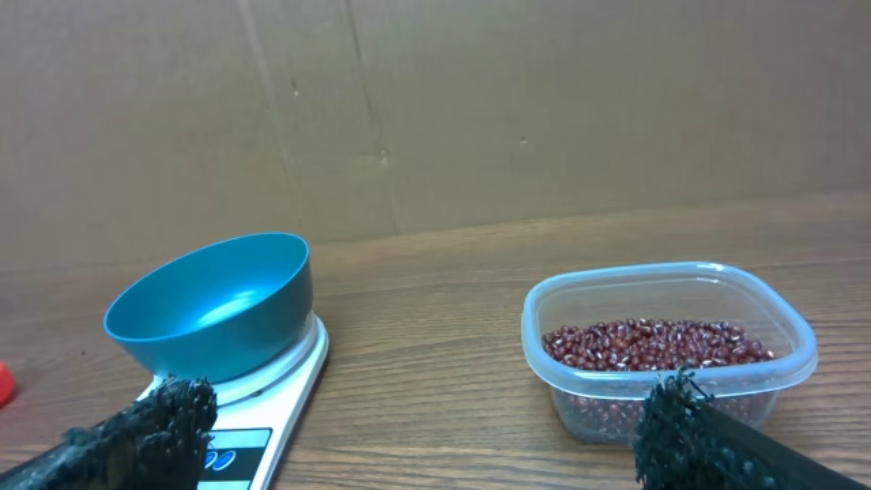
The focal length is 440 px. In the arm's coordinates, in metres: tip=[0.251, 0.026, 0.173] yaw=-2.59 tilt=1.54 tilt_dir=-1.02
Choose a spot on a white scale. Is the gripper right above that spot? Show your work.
White scale: pixel (261, 396)
Spot straight below the gripper: below the image
Error right in the image ~ -0.165 m
Error up in the image ~ 0.190 m
Image right, in the arm's axes = (cos(yaw), sin(yaw)) = (cos(-2.59), sin(-2.59)) = (-0.852, -0.524)
Image up, in the arm's axes = (-sin(yaw), cos(yaw)) = (0.524, -0.852)
Move = error right * image right + error up * image up = -0.165 * (-0.852, -0.524) + 0.190 * (0.524, -0.852) = (0.240, -0.075) m
Target = tip + move = (0.251, 0.026) + (0.240, -0.075) = (0.491, -0.049) m
Distance to move = sqrt(0.240**2 + (-0.075)**2) = 0.251 m
Lined up (within 0.02 m)? 0.251 >= 0.02, so no
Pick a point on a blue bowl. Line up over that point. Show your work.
Blue bowl: pixel (170, 312)
Spot straight below the gripper: below the image
Error right in the image ~ -0.271 m
Error up in the image ~ 0.271 m
Image right, in the arm's axes = (cos(yaw), sin(yaw)) = (cos(-2.59), sin(-2.59)) = (-0.852, -0.524)
Image up, in the arm's axes = (-sin(yaw), cos(yaw)) = (0.524, -0.852)
Move = error right * image right + error up * image up = -0.271 * (-0.852, -0.524) + 0.271 * (0.524, -0.852) = (0.373, -0.089) m
Target = tip + move = (0.251, 0.026) + (0.373, -0.089) = (0.624, -0.063) m
Distance to move = sqrt(0.373**2 + (-0.089)**2) = 0.383 m
Lined up before the move (within 0.02 m)? 0.383 >= 0.02, so no
